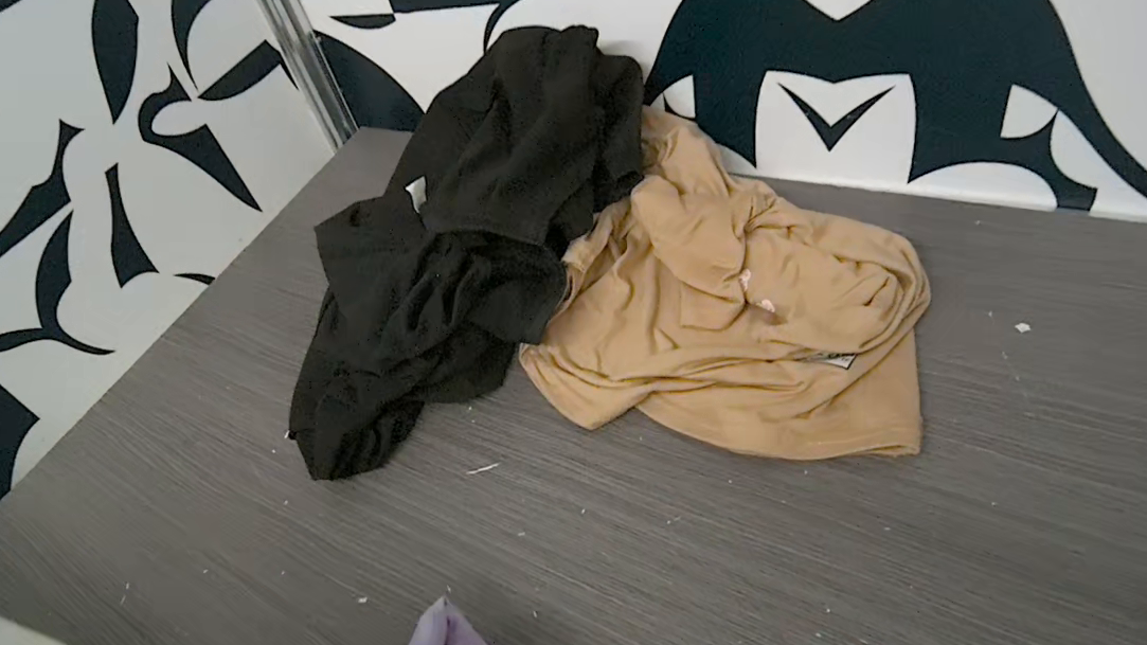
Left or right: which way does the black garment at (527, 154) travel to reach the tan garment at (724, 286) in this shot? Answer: right
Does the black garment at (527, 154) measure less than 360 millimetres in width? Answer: yes
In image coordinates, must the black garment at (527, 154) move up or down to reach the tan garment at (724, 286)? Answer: down
